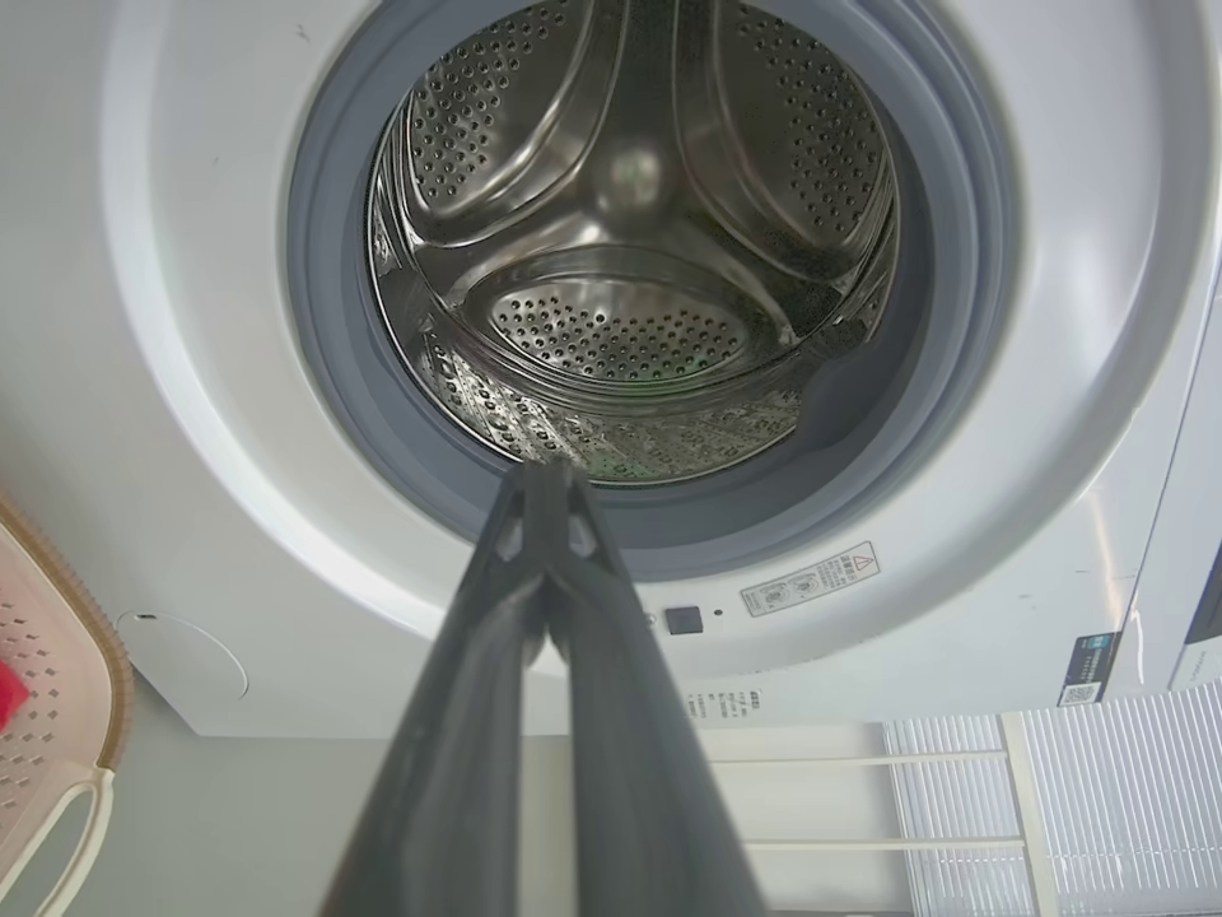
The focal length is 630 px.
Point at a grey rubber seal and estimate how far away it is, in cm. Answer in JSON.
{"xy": [722, 520], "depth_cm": 38.5}
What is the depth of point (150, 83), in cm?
27.4
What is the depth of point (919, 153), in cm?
25.0
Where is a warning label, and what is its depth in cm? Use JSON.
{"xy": [847, 568], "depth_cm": 37.0}
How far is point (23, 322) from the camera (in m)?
0.339
